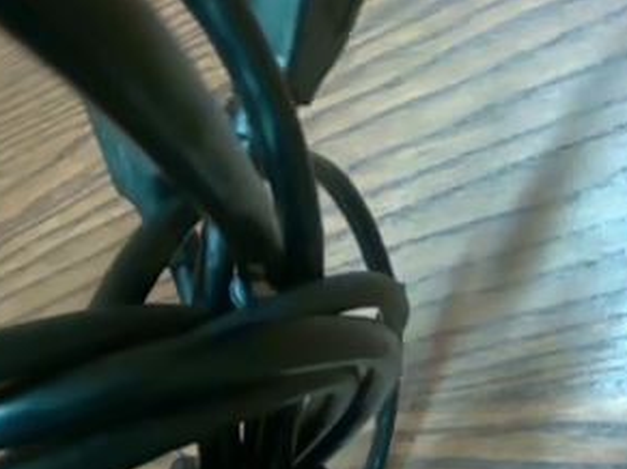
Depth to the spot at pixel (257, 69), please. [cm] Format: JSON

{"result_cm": 8.9}

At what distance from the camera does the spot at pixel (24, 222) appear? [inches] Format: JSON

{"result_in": 10.9}

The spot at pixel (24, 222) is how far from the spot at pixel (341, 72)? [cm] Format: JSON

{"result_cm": 14.5}

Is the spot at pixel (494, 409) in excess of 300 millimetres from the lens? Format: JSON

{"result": false}

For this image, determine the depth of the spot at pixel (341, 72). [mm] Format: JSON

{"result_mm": 219}

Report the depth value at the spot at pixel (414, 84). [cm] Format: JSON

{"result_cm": 20.7}

